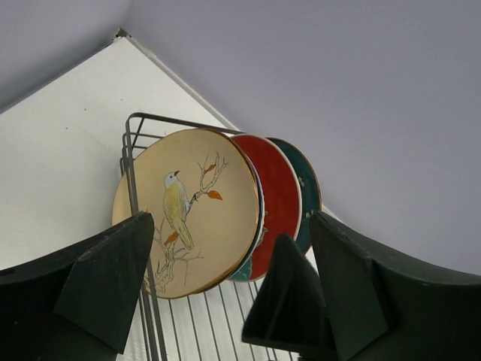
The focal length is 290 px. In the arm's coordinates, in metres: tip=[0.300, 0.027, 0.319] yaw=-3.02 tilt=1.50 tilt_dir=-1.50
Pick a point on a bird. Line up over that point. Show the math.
Bird: pixel (175, 201)
Spot straight below the gripper: (81, 310)
Gap right in the image ≈ 0.049 m
Gap up in the image ≈ 0.115 m
Image right, in the arm's axes = (cos(yaw), sin(yaw)) = (cos(-3.02), sin(-3.02)) = (-0.993, -0.121)
Image up, in the arm's axes = (-sin(yaw), cos(yaw)) = (0.121, -0.993)
Move = gap right × image right + gap up × image up = 0.049 × (-0.993, -0.121) + 0.115 × (0.121, -0.993) = (-0.035, -0.120) m
Goal = tip + move = (0.300, 0.027) + (-0.035, -0.120) = (0.265, -0.093) m
Distance to move = √((-0.035)² + (-0.120)²) = 0.125 m
Lined up already (within 0.02 m)? 0.125 ≥ 0.02, so no
